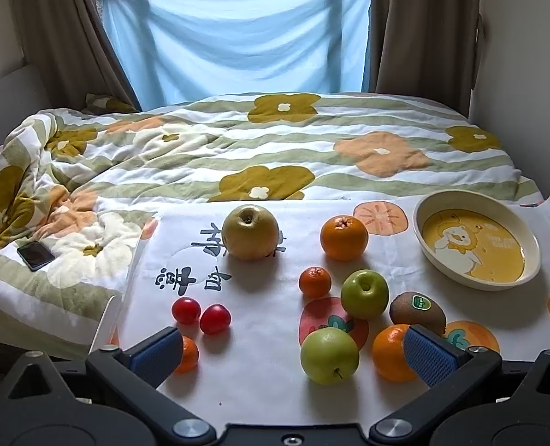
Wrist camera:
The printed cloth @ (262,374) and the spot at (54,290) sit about 58.9 cm from each other.
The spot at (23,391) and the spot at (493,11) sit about 169.9 cm from each other.
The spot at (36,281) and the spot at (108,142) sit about 63.0 cm from each other.
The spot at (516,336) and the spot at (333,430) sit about 38.1 cm from each other.
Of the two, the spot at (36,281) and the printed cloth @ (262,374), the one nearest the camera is the printed cloth @ (262,374).
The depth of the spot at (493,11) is 104.5 cm.
